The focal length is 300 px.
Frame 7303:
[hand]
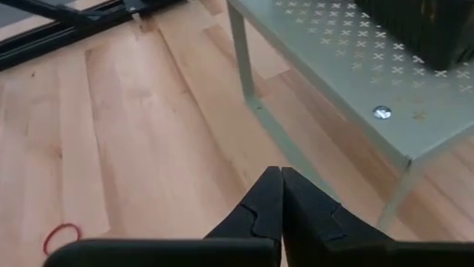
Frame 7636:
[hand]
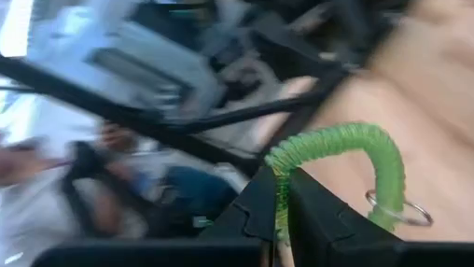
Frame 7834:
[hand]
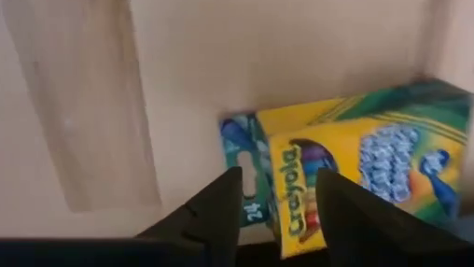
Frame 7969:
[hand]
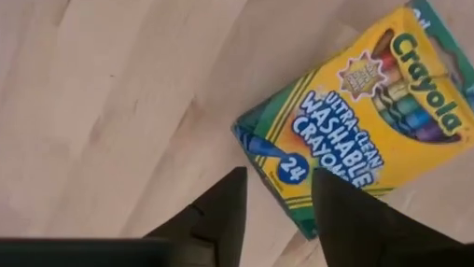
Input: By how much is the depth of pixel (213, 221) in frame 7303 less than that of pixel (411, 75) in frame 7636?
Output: 135 mm.
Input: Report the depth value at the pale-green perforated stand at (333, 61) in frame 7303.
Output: Roughly 184 mm.
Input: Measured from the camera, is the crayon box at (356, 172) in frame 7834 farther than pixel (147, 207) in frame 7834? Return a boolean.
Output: False
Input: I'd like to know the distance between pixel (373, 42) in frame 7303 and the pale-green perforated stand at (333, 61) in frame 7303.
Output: Roughly 30 mm.
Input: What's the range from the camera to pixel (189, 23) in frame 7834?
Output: Roughly 127 mm.
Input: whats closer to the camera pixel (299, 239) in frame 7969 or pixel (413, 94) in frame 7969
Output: Pixel (413, 94) in frame 7969.
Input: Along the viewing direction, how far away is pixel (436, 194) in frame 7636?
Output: Roughly 337 mm.
